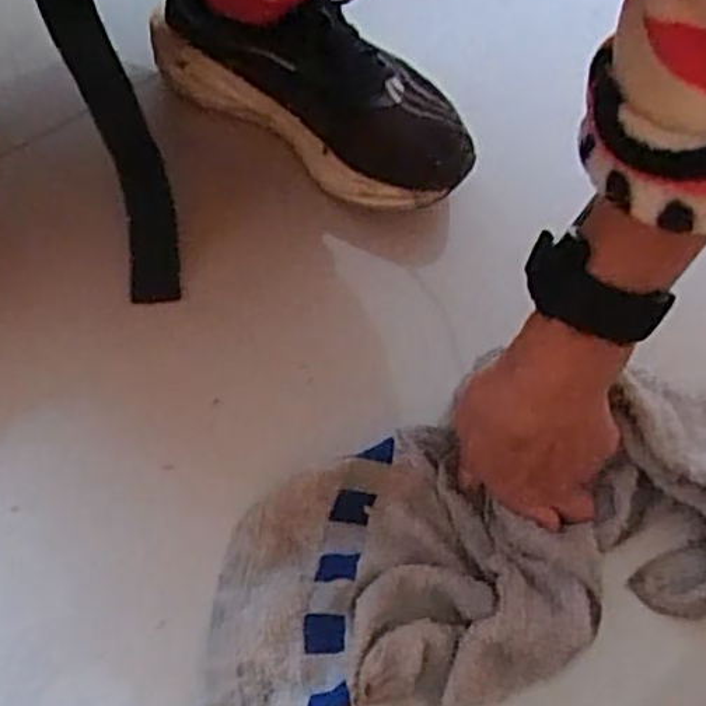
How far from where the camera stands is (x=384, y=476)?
474 mm

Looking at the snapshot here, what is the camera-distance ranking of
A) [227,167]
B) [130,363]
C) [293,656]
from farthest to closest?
[227,167] > [130,363] > [293,656]

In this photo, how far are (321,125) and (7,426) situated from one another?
284 millimetres

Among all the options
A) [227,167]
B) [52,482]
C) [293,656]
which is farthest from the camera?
[227,167]

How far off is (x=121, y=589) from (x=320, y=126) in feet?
1.07

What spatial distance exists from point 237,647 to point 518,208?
0.42m

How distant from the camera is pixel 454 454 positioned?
494 millimetres

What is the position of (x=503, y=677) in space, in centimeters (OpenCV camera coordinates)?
(8.0, 17.3, 42.6)

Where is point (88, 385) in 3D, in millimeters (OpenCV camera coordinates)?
(-165, 21, 500)

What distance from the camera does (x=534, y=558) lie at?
1.468 feet

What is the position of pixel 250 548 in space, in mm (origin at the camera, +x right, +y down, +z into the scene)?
(-58, 111, 450)

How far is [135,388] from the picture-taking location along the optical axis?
0.50 metres

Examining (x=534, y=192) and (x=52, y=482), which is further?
(x=534, y=192)

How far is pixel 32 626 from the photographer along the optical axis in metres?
0.42

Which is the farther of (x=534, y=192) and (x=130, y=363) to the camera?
(x=534, y=192)

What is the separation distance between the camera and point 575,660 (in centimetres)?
44.2

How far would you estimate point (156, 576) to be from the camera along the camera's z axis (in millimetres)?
446

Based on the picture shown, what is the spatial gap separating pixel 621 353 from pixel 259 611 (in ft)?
0.73

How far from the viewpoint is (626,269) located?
0.35 meters

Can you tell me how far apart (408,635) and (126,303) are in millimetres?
280

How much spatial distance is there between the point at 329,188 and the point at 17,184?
220 millimetres

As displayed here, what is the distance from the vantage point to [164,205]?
0.53 meters

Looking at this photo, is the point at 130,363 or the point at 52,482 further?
the point at 130,363
